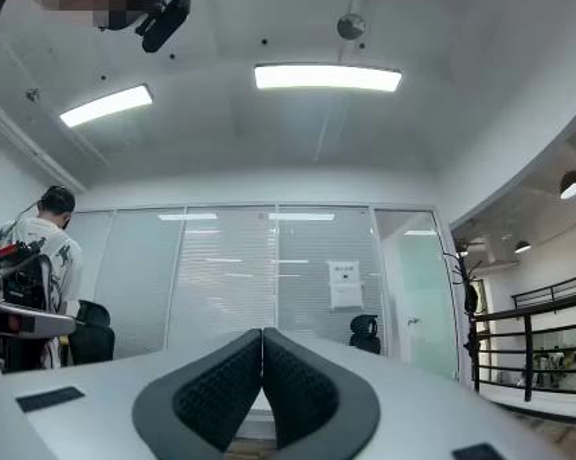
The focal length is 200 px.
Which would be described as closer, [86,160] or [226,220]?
[226,220]

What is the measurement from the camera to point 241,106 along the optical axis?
2.376 m

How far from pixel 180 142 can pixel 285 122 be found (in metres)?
1.554

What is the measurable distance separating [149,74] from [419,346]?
4360 millimetres

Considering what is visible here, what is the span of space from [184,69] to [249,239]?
216.4cm

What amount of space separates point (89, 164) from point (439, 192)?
18.078ft

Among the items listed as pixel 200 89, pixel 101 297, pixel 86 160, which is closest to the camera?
pixel 101 297

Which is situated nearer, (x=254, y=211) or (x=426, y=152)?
(x=254, y=211)

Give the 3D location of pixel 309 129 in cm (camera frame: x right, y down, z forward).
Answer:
(31.8, -140.7, 271.4)

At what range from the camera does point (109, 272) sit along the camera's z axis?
1878 mm

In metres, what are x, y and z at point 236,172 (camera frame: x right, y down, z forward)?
(-0.627, -0.725, 2.445)

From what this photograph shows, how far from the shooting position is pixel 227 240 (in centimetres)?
210.1

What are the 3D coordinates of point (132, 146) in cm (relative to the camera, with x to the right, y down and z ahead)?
(-250.5, -138.9, 265.5)

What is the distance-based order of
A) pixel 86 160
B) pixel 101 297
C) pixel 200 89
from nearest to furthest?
pixel 101 297
pixel 200 89
pixel 86 160

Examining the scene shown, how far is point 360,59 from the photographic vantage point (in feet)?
6.212

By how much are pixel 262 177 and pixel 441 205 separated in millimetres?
2327

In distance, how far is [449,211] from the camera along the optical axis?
7.411 feet

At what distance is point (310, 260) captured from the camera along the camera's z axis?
204.9 centimetres

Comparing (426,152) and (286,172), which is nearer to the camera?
(286,172)

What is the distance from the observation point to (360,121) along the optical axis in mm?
2562

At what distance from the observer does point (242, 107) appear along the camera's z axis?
239.2cm

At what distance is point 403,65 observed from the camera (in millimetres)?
1858

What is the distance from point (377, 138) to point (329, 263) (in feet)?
6.574
